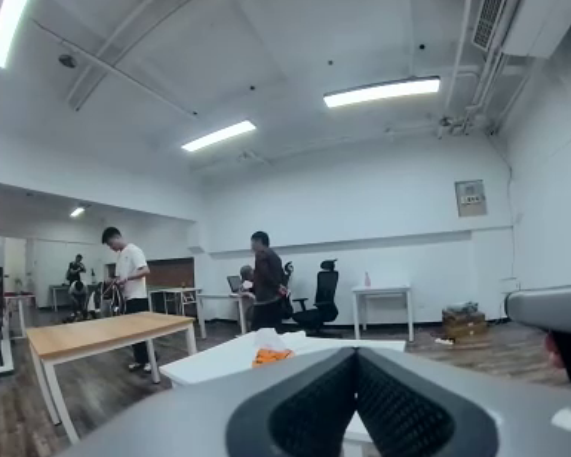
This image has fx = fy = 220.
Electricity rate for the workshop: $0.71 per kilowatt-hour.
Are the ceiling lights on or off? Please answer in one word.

On

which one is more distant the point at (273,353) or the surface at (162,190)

The surface at (162,190).

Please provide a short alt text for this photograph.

A wide-angle view shows people standing among tables in a white-walled room with a dark wood-look floor.

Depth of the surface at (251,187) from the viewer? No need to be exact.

Approx. 13 feet.

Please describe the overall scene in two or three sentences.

The photograph shows a spacious indoor workspace with white walls, exposed ceiling pipes and several tables. A person in a white top stands behind a wood-topped table, while another in dark clothing stands near a black office chair, and further activity is visible in the background. Part of the gripper occupies the bottom of the view.

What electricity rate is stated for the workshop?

The stated electricity rate is $0.71 per kilowatt-hour.

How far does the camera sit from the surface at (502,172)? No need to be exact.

Approx. 7 feet.

